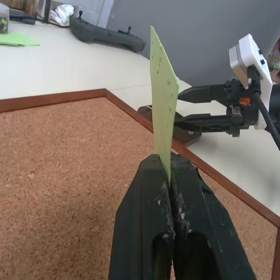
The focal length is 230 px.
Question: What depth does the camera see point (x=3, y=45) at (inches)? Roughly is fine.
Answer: 14

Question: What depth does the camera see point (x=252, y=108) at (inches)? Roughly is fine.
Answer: 10

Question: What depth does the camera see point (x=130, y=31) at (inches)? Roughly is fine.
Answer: 28

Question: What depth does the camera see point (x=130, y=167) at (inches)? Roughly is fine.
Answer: 8

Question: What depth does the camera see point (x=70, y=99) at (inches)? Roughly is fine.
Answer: 11

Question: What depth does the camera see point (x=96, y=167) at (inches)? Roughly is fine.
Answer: 8

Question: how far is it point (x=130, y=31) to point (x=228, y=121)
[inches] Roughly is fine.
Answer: 22

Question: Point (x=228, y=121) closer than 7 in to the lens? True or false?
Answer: false

